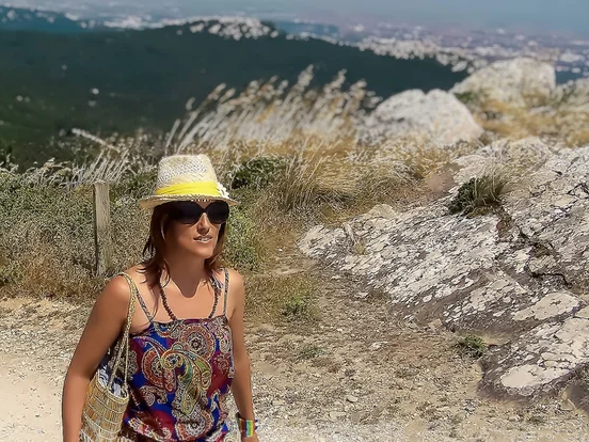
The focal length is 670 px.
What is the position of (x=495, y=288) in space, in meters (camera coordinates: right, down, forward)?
(1.55, 0.52, 5.13)

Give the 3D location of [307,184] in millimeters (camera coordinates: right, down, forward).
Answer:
(156, -429, 7792)

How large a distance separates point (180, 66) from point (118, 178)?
6562 centimetres

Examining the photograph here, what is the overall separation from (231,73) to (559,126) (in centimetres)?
5075

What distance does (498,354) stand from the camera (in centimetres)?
433

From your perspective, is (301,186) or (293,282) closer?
(293,282)

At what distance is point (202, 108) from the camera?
1154cm

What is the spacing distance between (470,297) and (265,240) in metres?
2.47

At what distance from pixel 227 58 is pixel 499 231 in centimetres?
7105

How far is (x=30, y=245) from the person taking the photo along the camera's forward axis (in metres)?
6.17

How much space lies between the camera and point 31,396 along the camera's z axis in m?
4.34

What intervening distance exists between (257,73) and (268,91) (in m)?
50.5

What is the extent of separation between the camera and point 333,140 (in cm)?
1140

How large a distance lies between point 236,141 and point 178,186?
8.75 m

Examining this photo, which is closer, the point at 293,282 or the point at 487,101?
the point at 293,282

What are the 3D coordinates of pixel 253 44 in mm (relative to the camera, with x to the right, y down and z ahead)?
(-4683, -20130, 76211)

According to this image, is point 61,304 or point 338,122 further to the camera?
point 338,122

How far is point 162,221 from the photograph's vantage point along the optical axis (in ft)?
6.24

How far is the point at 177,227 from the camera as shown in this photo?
1.89 meters

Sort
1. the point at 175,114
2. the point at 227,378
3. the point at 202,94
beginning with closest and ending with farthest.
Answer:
the point at 227,378 → the point at 175,114 → the point at 202,94

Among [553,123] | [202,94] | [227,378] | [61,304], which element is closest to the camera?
[227,378]

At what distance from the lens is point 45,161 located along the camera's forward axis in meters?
8.50

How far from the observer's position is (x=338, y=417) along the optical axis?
3925 mm
